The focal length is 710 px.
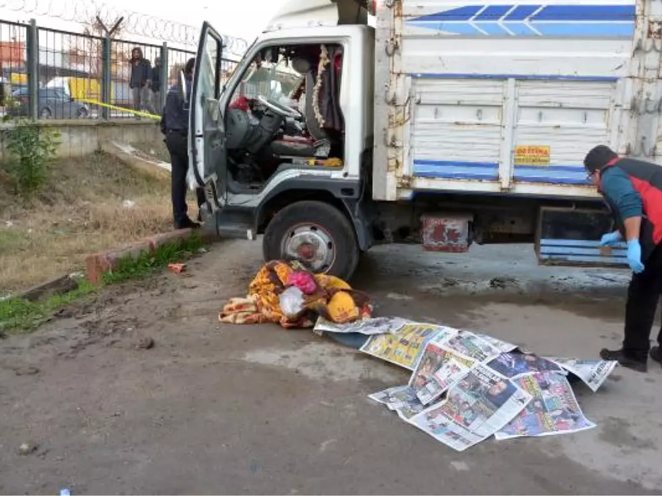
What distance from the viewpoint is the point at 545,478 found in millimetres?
3157

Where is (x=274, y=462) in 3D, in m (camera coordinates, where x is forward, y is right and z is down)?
(3.30, -0.26, 0.99)

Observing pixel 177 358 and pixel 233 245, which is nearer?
pixel 177 358

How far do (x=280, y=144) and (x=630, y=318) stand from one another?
3.49 metres

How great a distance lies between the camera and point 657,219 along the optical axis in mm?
4153

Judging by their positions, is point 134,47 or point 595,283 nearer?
point 595,283

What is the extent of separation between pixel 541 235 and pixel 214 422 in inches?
130

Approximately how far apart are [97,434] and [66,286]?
2.92 m

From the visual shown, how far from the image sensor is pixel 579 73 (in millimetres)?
5335

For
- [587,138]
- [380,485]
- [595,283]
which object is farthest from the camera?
[595,283]

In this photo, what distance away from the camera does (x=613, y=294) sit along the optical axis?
6.34m

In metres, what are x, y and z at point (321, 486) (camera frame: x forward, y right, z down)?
(3.10, -0.04, 1.04)

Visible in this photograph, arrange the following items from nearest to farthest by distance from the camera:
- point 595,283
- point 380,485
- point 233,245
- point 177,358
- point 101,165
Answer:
1. point 380,485
2. point 177,358
3. point 595,283
4. point 233,245
5. point 101,165

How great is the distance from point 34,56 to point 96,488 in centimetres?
823

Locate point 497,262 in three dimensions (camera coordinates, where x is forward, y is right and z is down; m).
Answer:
(7.53, 1.77, 0.15)

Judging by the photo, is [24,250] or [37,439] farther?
[24,250]

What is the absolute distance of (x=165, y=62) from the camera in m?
13.0

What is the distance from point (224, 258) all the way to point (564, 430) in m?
4.54

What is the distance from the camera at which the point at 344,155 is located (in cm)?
586

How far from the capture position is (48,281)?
6039mm

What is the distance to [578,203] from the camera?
5746 millimetres

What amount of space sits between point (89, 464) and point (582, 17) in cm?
450

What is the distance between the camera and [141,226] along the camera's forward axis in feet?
26.2
